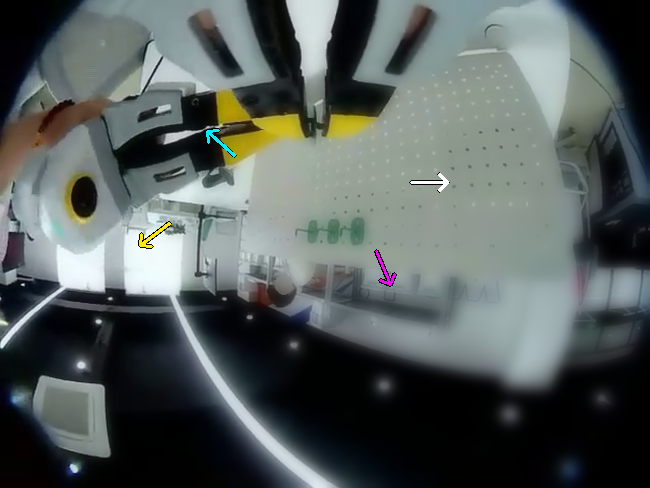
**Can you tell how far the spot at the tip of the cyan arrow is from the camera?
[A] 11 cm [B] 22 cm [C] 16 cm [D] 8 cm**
[A] 11 cm

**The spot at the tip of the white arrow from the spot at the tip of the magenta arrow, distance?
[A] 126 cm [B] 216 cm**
[B] 216 cm

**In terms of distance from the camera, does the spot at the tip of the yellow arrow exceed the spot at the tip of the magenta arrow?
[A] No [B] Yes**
[B] Yes

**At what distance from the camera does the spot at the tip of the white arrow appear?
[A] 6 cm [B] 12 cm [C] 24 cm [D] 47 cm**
[C] 24 cm

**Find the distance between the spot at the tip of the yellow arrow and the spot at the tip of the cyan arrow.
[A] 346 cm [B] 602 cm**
[B] 602 cm

